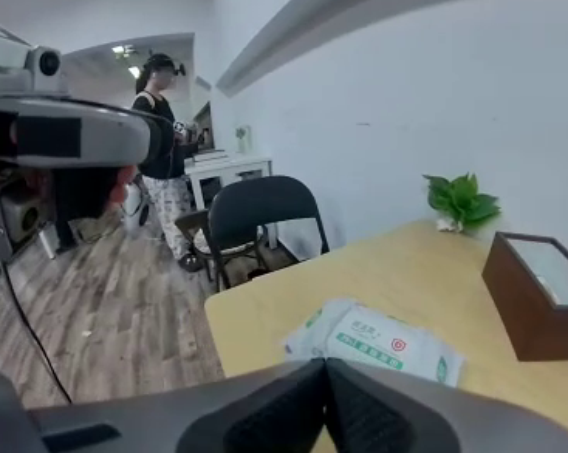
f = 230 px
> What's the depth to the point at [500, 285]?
approximately 27.2 cm
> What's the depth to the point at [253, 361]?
approximately 28.2 cm
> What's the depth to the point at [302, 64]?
approximately 106.9 cm
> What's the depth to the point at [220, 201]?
approximately 89.3 cm
